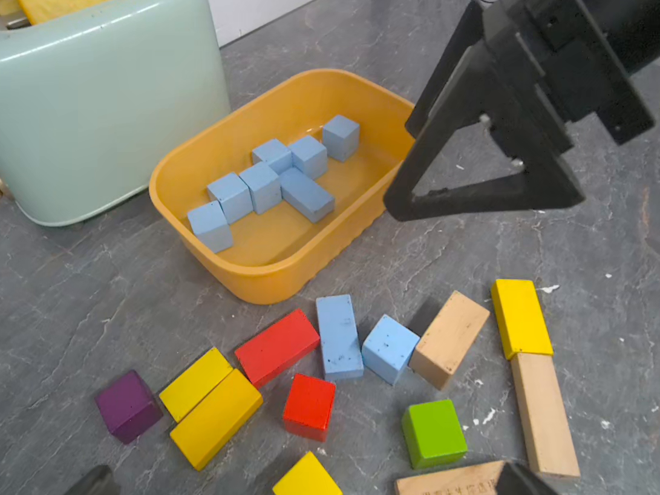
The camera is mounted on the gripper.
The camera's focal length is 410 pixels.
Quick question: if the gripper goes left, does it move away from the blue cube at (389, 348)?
yep
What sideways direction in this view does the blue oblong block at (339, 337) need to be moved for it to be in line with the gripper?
left
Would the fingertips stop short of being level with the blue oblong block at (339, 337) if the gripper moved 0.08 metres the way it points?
yep
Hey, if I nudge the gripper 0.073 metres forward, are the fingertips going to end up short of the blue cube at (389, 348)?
yep
